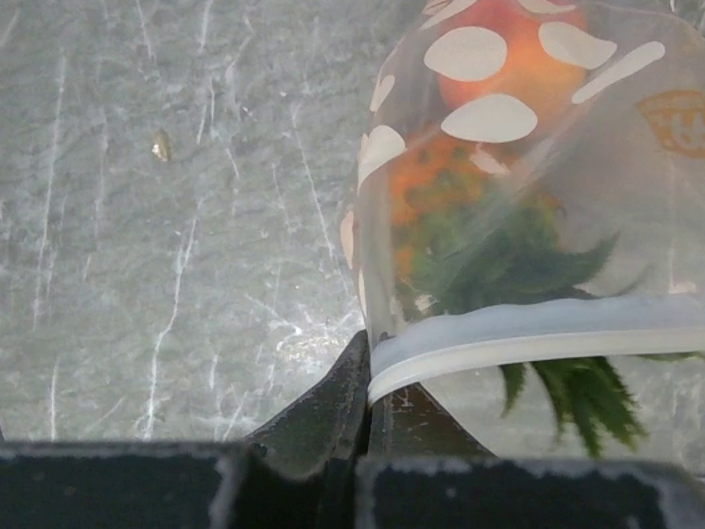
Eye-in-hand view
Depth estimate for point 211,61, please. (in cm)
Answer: 36.9 cm
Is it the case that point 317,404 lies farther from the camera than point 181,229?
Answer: Nope
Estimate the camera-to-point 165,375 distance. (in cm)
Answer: 43.2 cm
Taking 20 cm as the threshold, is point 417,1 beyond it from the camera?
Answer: Yep
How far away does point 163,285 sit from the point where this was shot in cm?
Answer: 41.5 cm
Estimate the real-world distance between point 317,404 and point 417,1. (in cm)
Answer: 29.8 cm
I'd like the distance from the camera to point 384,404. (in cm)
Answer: 9.6 cm
